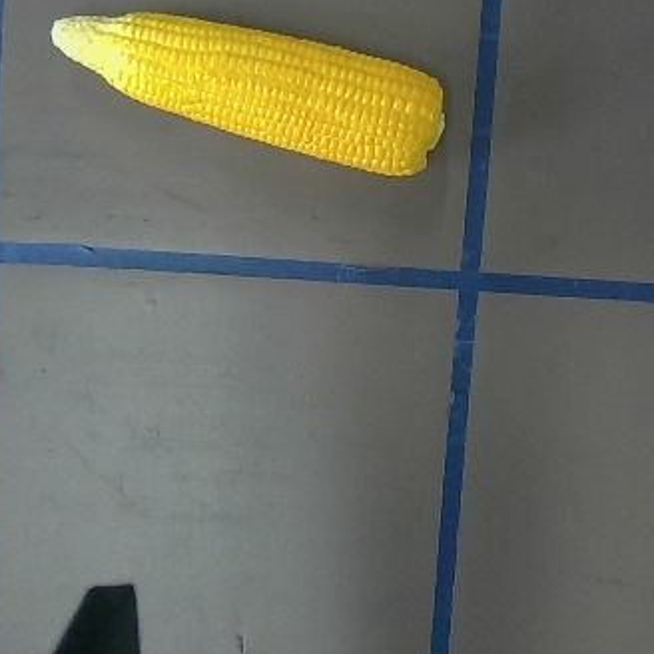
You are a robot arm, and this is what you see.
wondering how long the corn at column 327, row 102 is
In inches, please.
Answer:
I'd say 7.2 in.
